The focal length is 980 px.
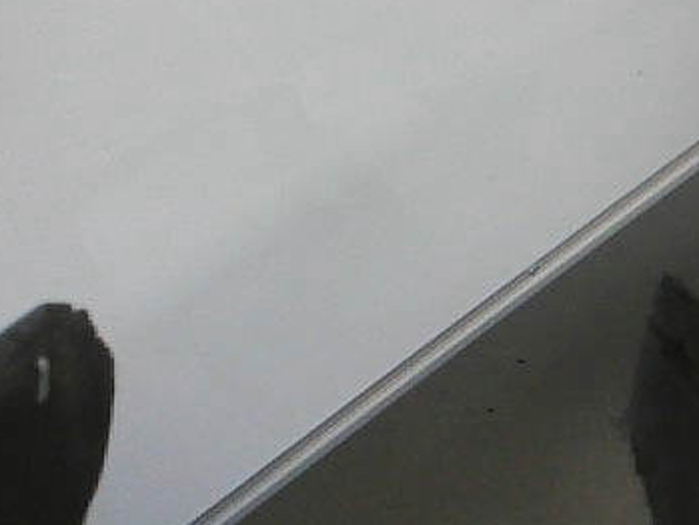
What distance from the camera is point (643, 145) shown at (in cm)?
49.0

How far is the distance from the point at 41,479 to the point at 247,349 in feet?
1.071

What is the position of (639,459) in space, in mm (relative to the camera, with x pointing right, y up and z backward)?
(33, -22, -116)

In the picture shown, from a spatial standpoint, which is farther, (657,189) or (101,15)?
(657,189)

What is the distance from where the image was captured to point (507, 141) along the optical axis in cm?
44.1

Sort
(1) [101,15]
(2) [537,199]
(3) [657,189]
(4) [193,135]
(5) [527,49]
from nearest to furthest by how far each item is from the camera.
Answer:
(1) [101,15] → (4) [193,135] → (5) [527,49] → (2) [537,199] → (3) [657,189]

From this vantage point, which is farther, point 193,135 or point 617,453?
point 617,453

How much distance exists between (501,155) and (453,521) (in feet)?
2.437

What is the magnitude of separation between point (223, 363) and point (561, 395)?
792 mm

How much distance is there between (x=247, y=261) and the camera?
0.403m

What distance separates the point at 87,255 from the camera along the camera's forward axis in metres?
0.363

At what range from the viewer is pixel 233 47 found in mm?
350

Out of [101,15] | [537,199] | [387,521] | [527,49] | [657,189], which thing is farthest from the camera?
[387,521]

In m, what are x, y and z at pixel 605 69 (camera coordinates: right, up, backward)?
(0.120, 0.090, -0.449)

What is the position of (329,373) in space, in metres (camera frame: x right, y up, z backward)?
(-0.009, -0.050, -0.459)

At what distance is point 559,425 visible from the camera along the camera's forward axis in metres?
1.139

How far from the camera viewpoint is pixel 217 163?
372mm

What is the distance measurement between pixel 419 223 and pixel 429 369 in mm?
85

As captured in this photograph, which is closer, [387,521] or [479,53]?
[479,53]

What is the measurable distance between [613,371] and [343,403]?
2.461ft

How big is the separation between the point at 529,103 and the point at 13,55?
22.6 cm

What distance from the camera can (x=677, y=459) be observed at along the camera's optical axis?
0.106m

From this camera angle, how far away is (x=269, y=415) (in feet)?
1.487
